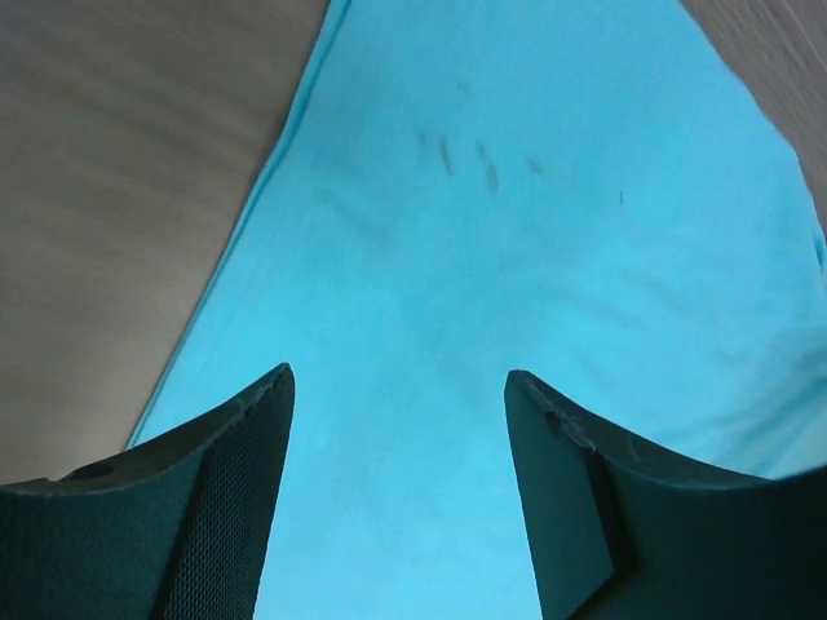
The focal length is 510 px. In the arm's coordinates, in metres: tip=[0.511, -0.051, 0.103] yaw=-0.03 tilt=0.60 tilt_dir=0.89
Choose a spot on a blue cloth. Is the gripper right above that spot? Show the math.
Blue cloth: pixel (544, 187)
Going straight down, the gripper lands at: (333, 287)
Gap right in the image ≈ 0.101 m
Gap up in the image ≈ 0.036 m
Image right, in the arm's axes = (cos(yaw), sin(yaw)) = (cos(-0.03), sin(-0.03)) = (1.000, -0.030)
Image up, in the arm's axes = (-sin(yaw), cos(yaw)) = (0.030, 1.000)
Move = gap right × image right + gap up × image up = 0.101 × (1.000, -0.030) + 0.036 × (0.030, 1.000) = (0.102, 0.033) m
New position = tip + move = (0.511, -0.051) + (0.102, 0.033) = (0.613, -0.018) m
Length of the move = √(0.102² + 0.033²) = 0.107 m
Lined up (within 0.02 m)? 0.107 ≥ 0.02, so no
